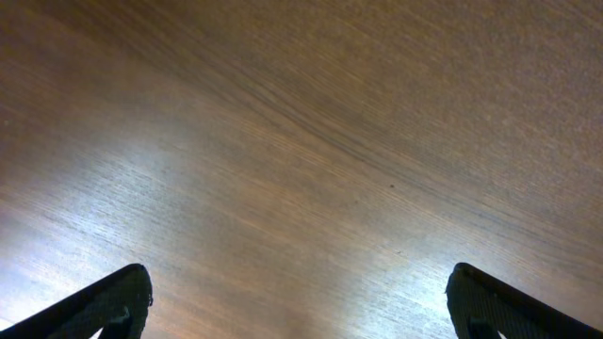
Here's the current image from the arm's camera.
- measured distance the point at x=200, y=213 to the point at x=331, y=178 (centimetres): 13.3
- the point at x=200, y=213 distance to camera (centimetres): 30.0
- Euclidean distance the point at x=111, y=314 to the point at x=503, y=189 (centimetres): 29.5
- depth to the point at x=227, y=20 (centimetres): 24.0
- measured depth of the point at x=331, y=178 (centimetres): 27.6
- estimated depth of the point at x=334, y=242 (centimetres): 29.8
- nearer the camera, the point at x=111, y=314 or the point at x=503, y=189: point at x=111, y=314
